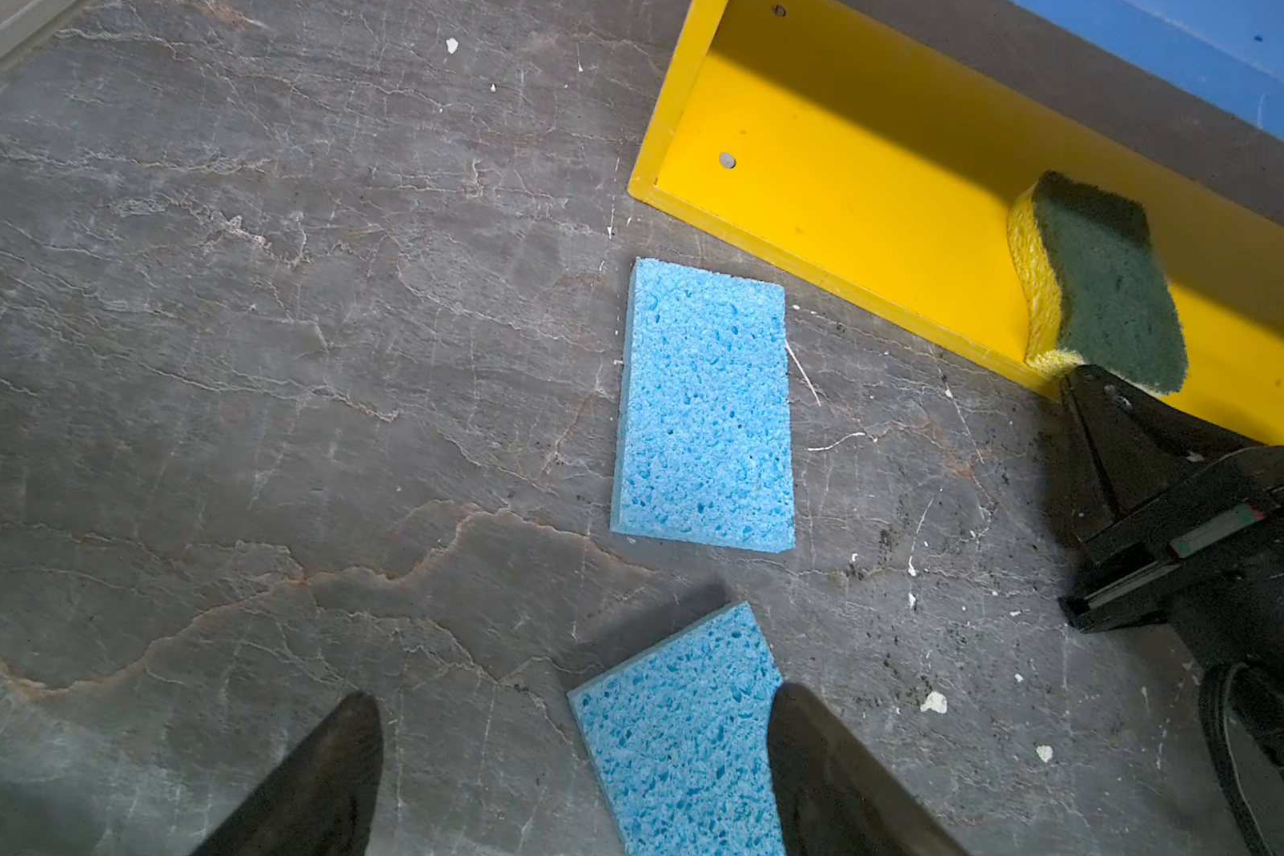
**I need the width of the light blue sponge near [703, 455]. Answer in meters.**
0.08 m

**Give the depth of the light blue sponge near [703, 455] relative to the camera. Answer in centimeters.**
23 cm

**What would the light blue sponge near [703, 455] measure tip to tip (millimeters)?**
121 mm

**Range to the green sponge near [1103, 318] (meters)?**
0.27 m

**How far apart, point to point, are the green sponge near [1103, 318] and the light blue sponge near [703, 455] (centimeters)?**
22 cm

